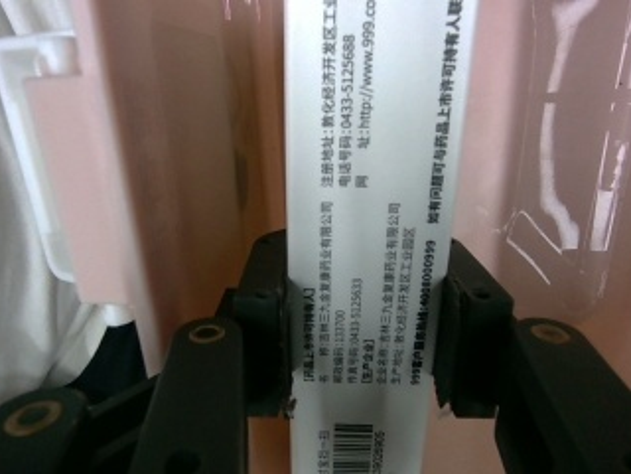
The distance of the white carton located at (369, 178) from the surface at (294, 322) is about 32 mm.
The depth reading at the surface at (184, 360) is 63 mm.
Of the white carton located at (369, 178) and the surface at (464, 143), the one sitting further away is the surface at (464, 143).
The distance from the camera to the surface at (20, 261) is 213 mm.
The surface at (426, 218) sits 78 mm from the camera.
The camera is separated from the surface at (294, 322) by 86 mm.
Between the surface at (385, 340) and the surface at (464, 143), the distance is 116 mm.
